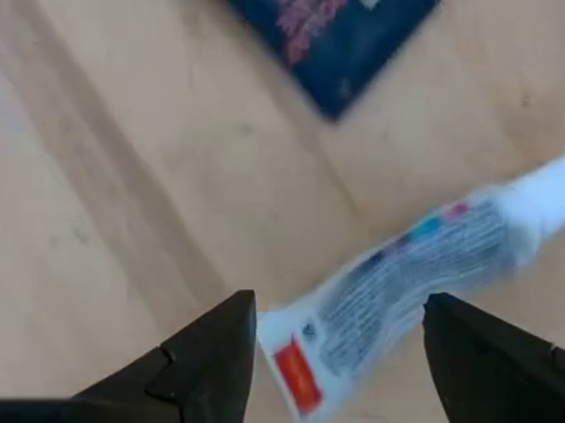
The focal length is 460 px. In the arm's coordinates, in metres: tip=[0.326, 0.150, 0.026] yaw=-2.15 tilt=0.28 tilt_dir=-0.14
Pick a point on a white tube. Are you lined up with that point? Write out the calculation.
White tube: at (326, 335)
Where the gripper would land: (339, 295)
Error right in the picture ≈ -0.004 m
Error up in the picture ≈ -0.011 m
Picture right, in the arm's axes = (cos(yaw), sin(yaw)) = (cos(-2.15), sin(-2.15)) = (-0.547, -0.837)
Picture up, in the arm's axes = (-sin(yaw), cos(yaw)) = (0.837, -0.547)
Move = error right · picture right + error up · picture up = -0.004 · (-0.547, -0.837) + (-0.011) · (0.837, -0.547) = (-0.007, 0.009) m
New position = tip + move = (0.326, 0.150) + (-0.007, 0.009) = (0.319, 0.159) m
Distance to move = √((-0.007)² + 0.009²) = 0.011 m
Lined up (within 0.02 m)? 0.011 < 0.02, so yes
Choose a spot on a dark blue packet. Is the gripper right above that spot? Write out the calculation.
Dark blue packet: at (336, 21)
Where the gripper would land: (339, 295)
Error right in the picture ≈ -0.002 m
Error up in the picture ≈ 0.074 m
Picture right, in the arm's axes = (cos(yaw), sin(yaw)) = (cos(-2.15), sin(-2.15)) = (-0.547, -0.837)
Picture up, in the arm's axes = (-sin(yaw), cos(yaw)) = (0.837, -0.547)
Move = error right · picture right + error up · picture up = -0.002 · (-0.547, -0.837) + 0.074 · (0.837, -0.547) = (0.063, -0.039) m
New position = tip + move = (0.326, 0.150) + (0.063, -0.039) = (0.389, 0.111) m
Distance to move = √(0.063² + (-0.039)²) = 0.074 m
Lined up (within 0.02 m)? 0.074 ≥ 0.02, so no
